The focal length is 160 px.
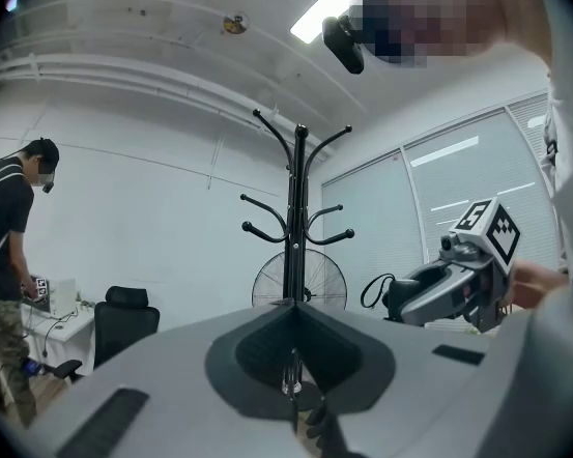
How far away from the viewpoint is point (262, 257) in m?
1.657

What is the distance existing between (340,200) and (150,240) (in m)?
1.966

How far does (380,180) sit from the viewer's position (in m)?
1.383

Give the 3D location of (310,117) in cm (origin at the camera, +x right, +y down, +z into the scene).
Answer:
(36.3, -175.7, 213.6)

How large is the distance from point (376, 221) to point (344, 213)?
0.393m

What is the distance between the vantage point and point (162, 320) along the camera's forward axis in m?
1.007

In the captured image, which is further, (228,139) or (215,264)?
(228,139)

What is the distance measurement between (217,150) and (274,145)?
33.57 inches

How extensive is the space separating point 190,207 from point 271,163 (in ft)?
3.906

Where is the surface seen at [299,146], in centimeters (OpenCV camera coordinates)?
(3.9, -24.6, 43.2)

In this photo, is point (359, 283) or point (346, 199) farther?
point (346, 199)

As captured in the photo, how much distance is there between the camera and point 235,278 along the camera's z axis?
145.6 centimetres

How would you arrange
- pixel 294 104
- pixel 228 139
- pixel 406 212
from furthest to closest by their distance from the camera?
pixel 294 104, pixel 228 139, pixel 406 212

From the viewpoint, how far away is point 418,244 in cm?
103.1

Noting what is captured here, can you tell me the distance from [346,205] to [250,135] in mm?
1553

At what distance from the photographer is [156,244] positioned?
1127 mm

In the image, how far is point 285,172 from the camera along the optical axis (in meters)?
2.102

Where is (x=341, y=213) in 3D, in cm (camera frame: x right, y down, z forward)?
(62.9, -17.4, 172.3)

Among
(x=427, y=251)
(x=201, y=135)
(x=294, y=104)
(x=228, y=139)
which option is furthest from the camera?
(x=294, y=104)

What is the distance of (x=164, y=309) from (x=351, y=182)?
2.242 metres

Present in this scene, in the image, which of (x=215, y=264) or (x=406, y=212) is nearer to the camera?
(x=406, y=212)

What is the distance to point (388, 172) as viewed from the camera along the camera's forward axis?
1326mm

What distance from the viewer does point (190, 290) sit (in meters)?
1.205
